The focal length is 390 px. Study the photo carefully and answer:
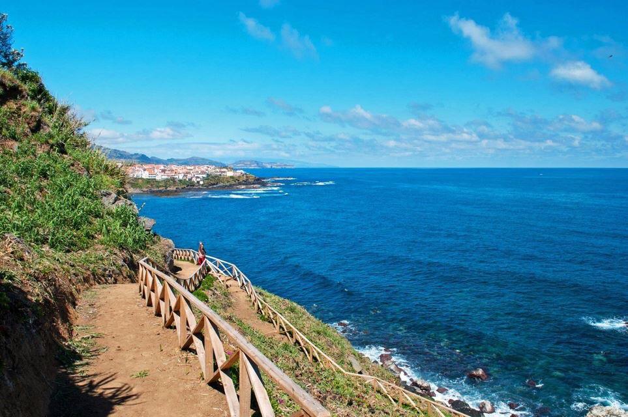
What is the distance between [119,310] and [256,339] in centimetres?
594

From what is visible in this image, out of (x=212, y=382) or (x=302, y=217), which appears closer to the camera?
(x=212, y=382)

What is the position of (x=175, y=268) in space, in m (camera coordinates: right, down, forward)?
(-8.62, 3.70, 24.03)

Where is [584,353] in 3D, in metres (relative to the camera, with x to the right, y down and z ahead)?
(17.17, 9.21, 24.56)

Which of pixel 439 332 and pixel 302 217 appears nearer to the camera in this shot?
pixel 439 332

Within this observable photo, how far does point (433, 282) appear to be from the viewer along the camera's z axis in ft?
125

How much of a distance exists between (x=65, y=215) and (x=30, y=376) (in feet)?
35.6

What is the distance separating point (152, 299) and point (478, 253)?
44739 millimetres

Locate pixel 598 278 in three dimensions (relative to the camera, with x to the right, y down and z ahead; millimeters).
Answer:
(27309, 6718, 37094)

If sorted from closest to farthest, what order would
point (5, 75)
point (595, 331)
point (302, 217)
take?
1. point (5, 75)
2. point (595, 331)
3. point (302, 217)

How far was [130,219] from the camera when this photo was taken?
19.2 meters

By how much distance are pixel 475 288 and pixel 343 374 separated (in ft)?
77.6

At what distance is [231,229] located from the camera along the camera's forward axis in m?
65.2

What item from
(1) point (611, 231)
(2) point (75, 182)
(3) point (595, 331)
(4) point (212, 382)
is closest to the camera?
(4) point (212, 382)

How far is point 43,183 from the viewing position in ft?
58.0

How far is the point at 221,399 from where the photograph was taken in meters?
6.52

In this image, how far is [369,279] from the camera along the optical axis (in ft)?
130

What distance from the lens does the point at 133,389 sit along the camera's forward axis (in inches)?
272

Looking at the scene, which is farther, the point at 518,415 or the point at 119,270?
the point at 518,415

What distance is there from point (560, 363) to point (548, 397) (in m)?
3.78

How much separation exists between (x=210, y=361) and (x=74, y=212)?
1247 cm

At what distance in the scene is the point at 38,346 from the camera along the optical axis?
23.3 ft

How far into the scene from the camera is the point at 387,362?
24.2 meters
